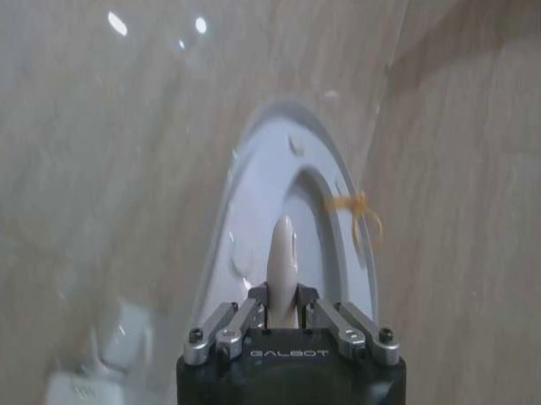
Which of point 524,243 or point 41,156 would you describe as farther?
point 524,243

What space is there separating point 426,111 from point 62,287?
1132 millimetres

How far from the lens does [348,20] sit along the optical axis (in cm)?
105.6

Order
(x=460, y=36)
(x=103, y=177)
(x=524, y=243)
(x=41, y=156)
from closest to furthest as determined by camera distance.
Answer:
(x=41, y=156)
(x=103, y=177)
(x=524, y=243)
(x=460, y=36)

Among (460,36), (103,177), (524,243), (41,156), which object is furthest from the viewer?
(460,36)

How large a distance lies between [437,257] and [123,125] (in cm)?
84.7

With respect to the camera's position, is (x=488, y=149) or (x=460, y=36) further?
(x=460, y=36)

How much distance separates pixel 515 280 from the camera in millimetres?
651

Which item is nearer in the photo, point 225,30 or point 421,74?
point 225,30

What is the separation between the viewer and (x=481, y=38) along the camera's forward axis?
946mm

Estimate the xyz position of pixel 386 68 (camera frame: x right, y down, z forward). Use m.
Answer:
(0.500, -0.434, 1.216)

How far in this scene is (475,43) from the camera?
95.6 centimetres

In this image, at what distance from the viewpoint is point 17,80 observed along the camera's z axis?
1.665ft

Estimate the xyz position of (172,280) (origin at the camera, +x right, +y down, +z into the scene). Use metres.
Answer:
(-0.237, 0.140, 0.678)

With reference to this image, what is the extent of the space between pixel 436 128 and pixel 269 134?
0.74 m

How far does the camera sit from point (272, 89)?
2.718 ft

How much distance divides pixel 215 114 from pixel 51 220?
39.0 centimetres

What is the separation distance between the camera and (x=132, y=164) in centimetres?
61.9

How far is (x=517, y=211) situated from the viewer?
2.293 ft

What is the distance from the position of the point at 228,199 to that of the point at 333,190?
25.8 centimetres

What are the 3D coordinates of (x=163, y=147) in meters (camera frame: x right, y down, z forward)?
(-0.249, -0.096, 0.657)

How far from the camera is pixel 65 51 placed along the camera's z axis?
54.9 cm

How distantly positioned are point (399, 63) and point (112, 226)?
1162mm
